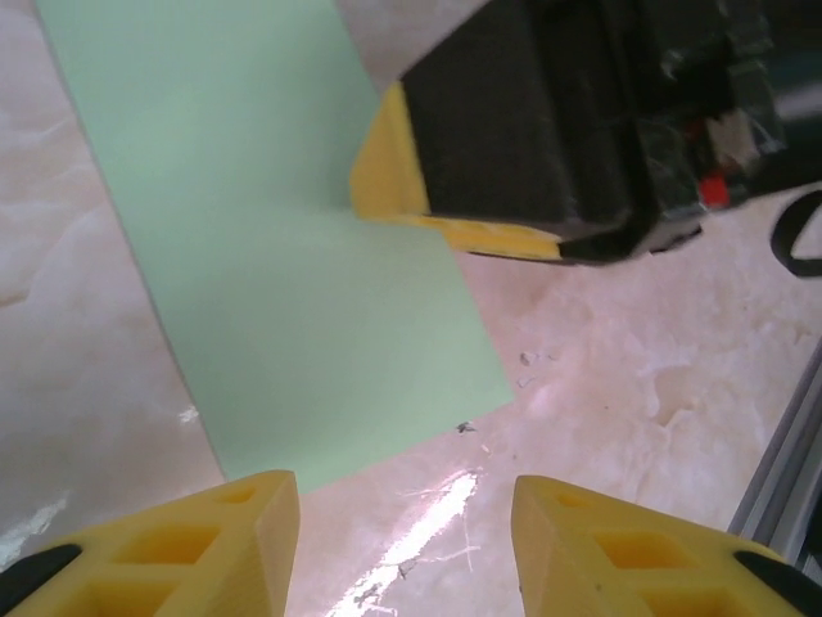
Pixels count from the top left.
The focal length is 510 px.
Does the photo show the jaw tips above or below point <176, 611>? above
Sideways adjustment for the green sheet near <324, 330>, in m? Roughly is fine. 0.03 meters left
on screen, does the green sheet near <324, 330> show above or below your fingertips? above
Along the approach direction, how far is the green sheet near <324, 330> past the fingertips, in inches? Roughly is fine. 4 inches
